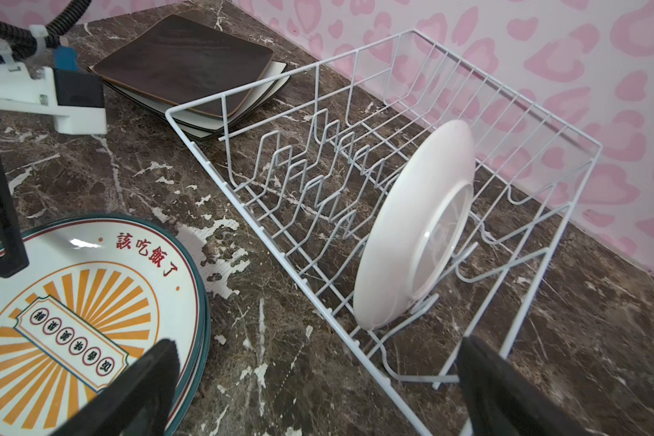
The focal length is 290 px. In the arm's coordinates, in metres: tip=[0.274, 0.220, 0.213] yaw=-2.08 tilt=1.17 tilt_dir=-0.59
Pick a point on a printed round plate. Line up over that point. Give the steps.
Printed round plate: at (21, 344)
Going straight down, the gripper lands at: (272, 410)
Offset right in the image ≈ -0.203 m
Offset up in the image ≈ 0.037 m
Image right, in the arm's axes = (cos(yaw), sin(yaw)) = (cos(-2.08), sin(-2.08)) = (-0.487, -0.873)
Image up, in the arm's axes = (-sin(yaw), cos(yaw)) = (0.873, -0.487)
Move = offset right × image right + offset up × image up = -0.203 × (-0.487, -0.873) + 0.037 × (0.873, -0.487) = (0.131, 0.159) m
New position = tip + move = (0.274, 0.220) + (0.131, 0.159) = (0.405, 0.379) m
Length of the move = √(0.131² + 0.159²) = 0.206 m
Already lined up (within 0.02 m)? 0.206 ≥ 0.02, so no
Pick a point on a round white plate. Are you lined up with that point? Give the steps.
Round white plate: at (420, 221)
Going straight down, the gripper lands at: (272, 410)
Offset right in the image ≈ 0.085 m
Offset up in the image ≈ 0.090 m
Image right, in the arm's axes = (cos(yaw), sin(yaw)) = (cos(-2.08), sin(-2.08)) = (-0.487, -0.873)
Image up, in the arm's axes = (-sin(yaw), cos(yaw)) = (0.873, -0.487)
Move = offset right × image right + offset up × image up = 0.085 × (-0.487, -0.873) + 0.090 × (0.873, -0.487) = (0.037, -0.118) m
New position = tip + move = (0.274, 0.220) + (0.037, -0.118) = (0.311, 0.102) m
Length of the move = √(0.037² + (-0.118)²) = 0.124 m
Lined up (within 0.02 m)? 0.124 ≥ 0.02, so no
